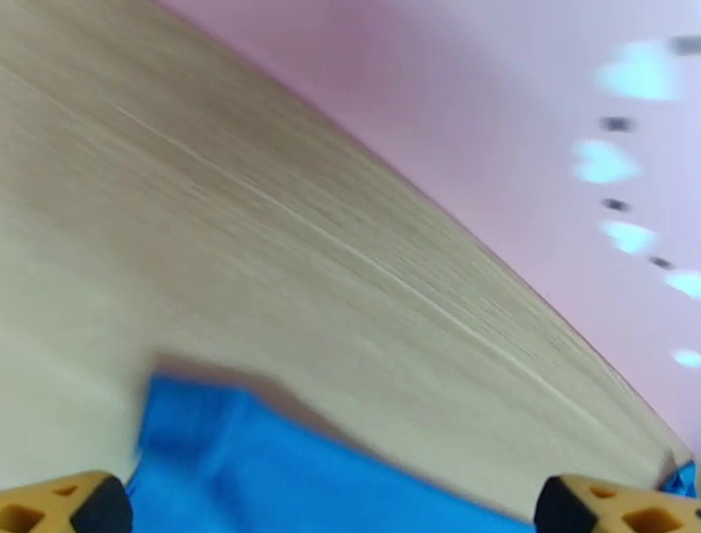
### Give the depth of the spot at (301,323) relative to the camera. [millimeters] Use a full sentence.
The distance between the lens and the spot at (301,323) is 191 mm.

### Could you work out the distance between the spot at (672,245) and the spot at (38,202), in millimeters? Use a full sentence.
The straight-line distance between the spot at (672,245) and the spot at (38,202) is 255 mm.

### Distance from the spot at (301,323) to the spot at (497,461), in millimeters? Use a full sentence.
As the crow flies, the spot at (497,461) to the spot at (301,323) is 138 mm.

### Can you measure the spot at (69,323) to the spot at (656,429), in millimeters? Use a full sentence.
distance from the spot at (69,323) to the spot at (656,429) is roughly 436 mm

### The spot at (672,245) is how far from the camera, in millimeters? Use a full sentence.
The spot at (672,245) is at a depth of 172 mm.

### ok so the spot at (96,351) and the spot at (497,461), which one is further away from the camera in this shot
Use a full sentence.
Comparing how far the spot at (96,351) and the spot at (497,461) are from the camera, the farther is the spot at (497,461).

